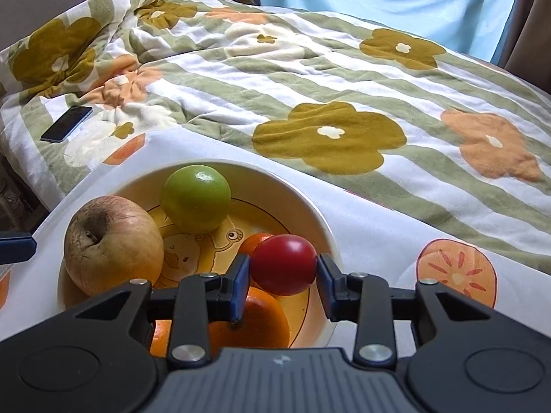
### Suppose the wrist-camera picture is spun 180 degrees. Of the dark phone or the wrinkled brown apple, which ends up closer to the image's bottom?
the dark phone

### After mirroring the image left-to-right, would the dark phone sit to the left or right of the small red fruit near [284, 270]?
right

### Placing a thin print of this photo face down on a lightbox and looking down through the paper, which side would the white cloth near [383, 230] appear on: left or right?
left

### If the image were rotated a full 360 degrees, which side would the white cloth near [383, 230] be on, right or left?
right

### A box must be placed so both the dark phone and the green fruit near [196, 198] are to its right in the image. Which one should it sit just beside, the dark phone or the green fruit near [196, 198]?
the dark phone

